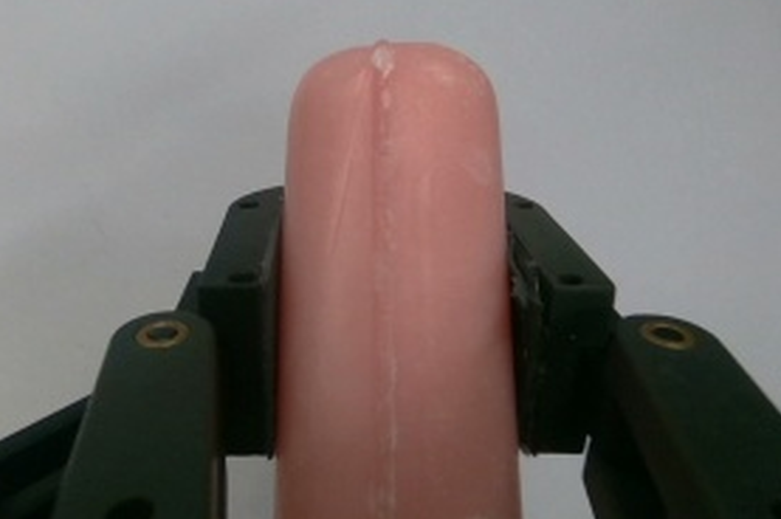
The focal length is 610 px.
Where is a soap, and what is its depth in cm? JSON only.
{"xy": [404, 320], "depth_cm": 7.8}
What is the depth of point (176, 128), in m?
0.197
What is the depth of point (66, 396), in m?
0.163
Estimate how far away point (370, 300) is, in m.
0.079
